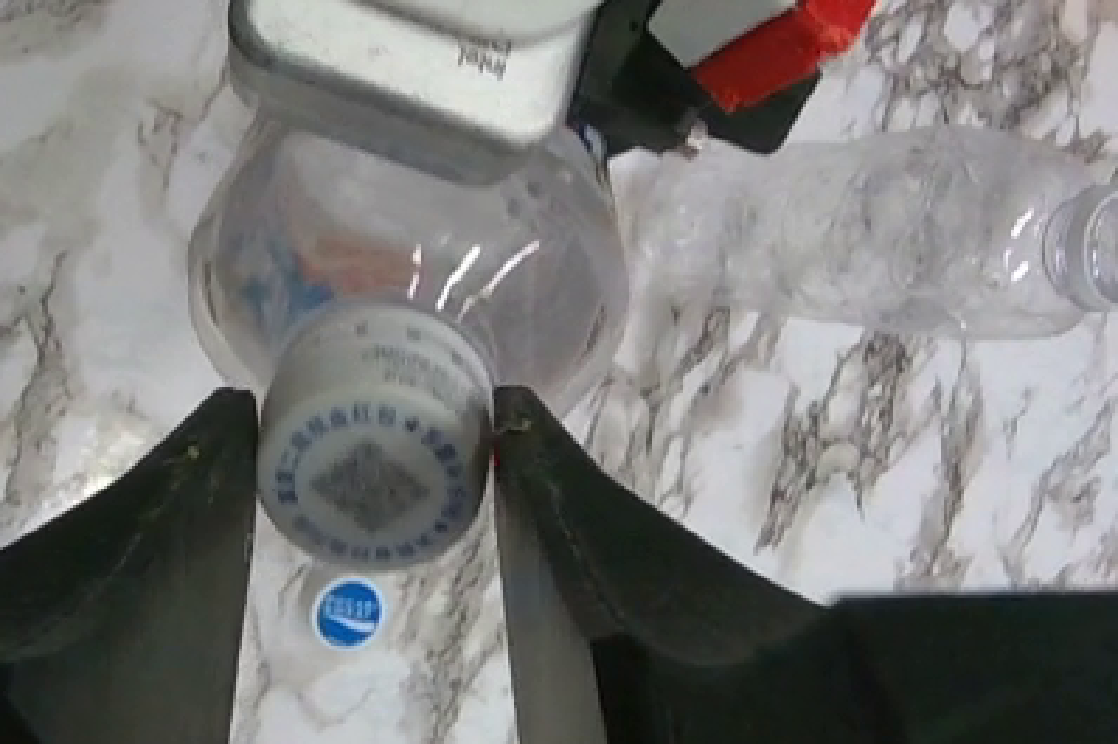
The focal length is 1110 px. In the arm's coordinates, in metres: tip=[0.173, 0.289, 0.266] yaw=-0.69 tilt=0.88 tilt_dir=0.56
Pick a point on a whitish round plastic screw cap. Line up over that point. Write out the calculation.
Whitish round plastic screw cap: pixel (375, 464)
Going straight down, the gripper lands at: (372, 415)
Error right in the picture ~ -0.003 m
Error up in the picture ~ -0.005 m
Picture right, in the arm's axes = (cos(yaw), sin(yaw)) = (cos(-0.69), sin(-0.69)) = (0.771, -0.637)
Picture up, in the arm's axes = (-sin(yaw), cos(yaw)) = (0.637, 0.771)
Move = error right * picture right + error up * picture up = -0.003 * (0.771, -0.637) + (-0.005) * (0.637, 0.771) = (-0.005, -0.002) m
New position = tip + move = (0.173, 0.289) + (-0.005, -0.002) = (0.168, 0.287) m
Length of the move = sqrt((-0.005)**2 + (-0.002)**2) = 0.005 m
Lined up to begin with (within 0.02 m)? 0.005 < 0.02, so yes
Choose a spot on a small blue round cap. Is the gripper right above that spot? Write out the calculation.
Small blue round cap: pixel (349, 613)
Going straight down, the gripper lands at: (372, 415)
Error right in the picture ~ 0.069 m (measured in the arm's xy plane; from this camera angle, the point appears left of the landing spot)
Error up in the picture ~ -0.118 m
Picture right, in the arm's axes = (cos(yaw), sin(yaw)) = (cos(-0.69), sin(-0.69)) = (0.771, -0.637)
Picture up, in the arm's axes = (-sin(yaw), cos(yaw)) = (0.637, 0.771)
Move = error right * picture right + error up * picture up = 0.069 * (0.771, -0.637) + (-0.118) * (0.637, 0.771) = (-0.022, -0.135) m
New position = tip + move = (0.173, 0.289) + (-0.022, -0.135) = (0.151, 0.154) m
Length of the move = sqrt((-0.022)**2 + (-0.135)**2) = 0.137 m
Lined up (within 0.02 m)? 0.137 >= 0.02, so no
